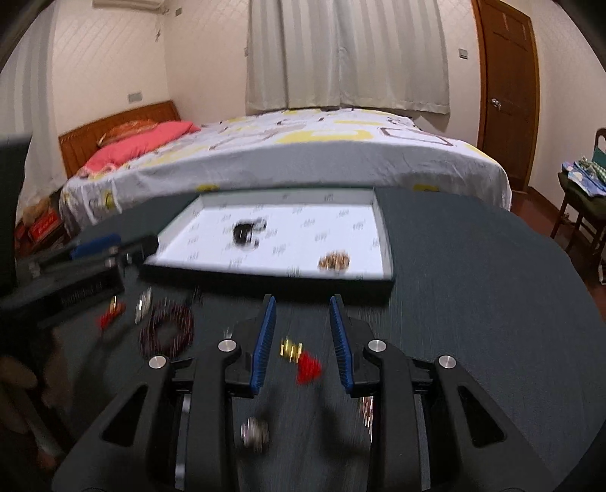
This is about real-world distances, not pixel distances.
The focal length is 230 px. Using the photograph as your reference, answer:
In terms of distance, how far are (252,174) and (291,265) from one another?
382 millimetres

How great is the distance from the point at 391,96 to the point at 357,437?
1.94 metres

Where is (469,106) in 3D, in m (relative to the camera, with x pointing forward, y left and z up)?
(1.352, -1.435, 1.186)

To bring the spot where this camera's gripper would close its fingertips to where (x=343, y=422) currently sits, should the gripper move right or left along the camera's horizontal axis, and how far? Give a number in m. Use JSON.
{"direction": "right", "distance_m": 0.028}

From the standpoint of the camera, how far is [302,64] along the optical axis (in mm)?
1430

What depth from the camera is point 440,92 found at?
1336 millimetres

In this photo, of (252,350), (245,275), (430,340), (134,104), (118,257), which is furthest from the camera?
(134,104)

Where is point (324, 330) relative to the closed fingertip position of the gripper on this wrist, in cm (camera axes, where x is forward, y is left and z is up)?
(7.4, -1.8, -4.2)

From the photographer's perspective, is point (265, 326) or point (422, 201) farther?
point (422, 201)

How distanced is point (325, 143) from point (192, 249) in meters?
0.38

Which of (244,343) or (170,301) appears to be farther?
(170,301)

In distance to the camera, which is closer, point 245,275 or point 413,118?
point 245,275

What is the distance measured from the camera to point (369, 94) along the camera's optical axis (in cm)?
148.2

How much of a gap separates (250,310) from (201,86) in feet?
7.66

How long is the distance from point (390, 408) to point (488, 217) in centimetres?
45.8

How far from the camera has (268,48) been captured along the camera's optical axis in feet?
4.54

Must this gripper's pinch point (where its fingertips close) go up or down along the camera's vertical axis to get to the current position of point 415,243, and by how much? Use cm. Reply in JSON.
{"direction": "up", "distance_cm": 3.8}

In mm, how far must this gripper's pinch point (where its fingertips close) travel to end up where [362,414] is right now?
99

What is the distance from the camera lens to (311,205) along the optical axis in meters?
0.40

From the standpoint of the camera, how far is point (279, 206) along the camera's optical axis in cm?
40.9

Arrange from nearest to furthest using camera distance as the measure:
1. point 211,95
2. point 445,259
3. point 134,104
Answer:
point 445,259 → point 134,104 → point 211,95

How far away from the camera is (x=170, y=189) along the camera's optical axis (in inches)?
25.38

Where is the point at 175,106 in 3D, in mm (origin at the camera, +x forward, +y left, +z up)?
(1832, 1302, 1409)

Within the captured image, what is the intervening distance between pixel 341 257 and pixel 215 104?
220.4 centimetres

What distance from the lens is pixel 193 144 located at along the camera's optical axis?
916 millimetres

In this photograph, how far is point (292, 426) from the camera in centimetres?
13.2

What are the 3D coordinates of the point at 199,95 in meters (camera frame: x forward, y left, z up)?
(1.753, 1.000, 1.437)
